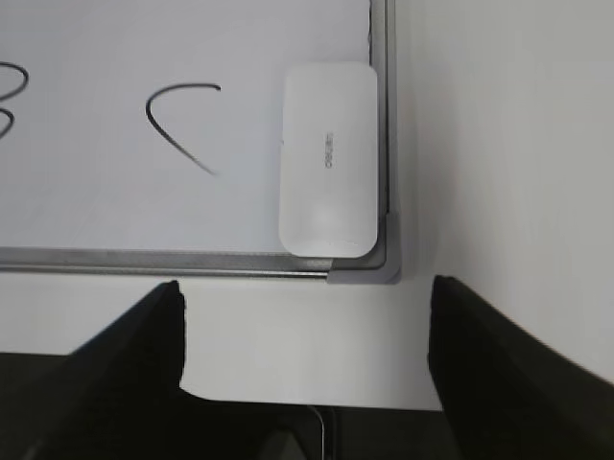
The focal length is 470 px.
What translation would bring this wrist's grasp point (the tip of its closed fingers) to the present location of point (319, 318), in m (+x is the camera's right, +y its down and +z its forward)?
(0.008, 0.044, 0.185)

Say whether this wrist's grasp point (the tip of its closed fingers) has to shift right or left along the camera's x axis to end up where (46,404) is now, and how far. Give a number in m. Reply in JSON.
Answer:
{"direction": "left", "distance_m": 0.037}

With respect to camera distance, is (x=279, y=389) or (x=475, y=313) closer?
(x=475, y=313)

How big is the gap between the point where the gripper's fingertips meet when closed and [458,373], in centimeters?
4.0

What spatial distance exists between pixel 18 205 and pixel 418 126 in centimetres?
28.4

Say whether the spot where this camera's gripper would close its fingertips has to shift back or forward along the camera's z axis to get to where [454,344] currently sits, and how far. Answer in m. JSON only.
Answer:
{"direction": "back", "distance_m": 0.020}

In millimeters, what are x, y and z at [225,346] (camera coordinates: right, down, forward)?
(-54, 88, 309)

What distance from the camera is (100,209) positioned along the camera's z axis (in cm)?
32.6

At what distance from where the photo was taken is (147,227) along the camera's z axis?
320mm

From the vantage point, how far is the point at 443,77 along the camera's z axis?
0.329m

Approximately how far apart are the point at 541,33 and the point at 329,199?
0.634ft

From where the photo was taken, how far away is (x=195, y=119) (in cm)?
33.2

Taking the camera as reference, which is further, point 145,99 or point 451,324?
point 145,99

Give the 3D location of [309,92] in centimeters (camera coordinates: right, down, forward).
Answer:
(0.0, -7.8, 30.6)

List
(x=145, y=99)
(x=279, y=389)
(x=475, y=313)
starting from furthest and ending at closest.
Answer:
(x=145, y=99) > (x=279, y=389) > (x=475, y=313)

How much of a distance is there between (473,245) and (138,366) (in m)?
0.255

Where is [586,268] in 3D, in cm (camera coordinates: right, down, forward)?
(17.3, 3.5, 29.6)

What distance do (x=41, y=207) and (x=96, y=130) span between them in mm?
65

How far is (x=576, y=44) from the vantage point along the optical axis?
325 mm

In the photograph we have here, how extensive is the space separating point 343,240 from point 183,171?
0.124 m

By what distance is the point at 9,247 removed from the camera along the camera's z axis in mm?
327

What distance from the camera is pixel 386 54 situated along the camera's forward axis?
1.080ft

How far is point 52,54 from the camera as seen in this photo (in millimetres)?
354

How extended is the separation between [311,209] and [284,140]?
0.049 m

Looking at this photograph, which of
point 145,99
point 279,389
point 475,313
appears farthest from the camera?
point 145,99

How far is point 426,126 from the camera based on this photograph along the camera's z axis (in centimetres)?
32.3
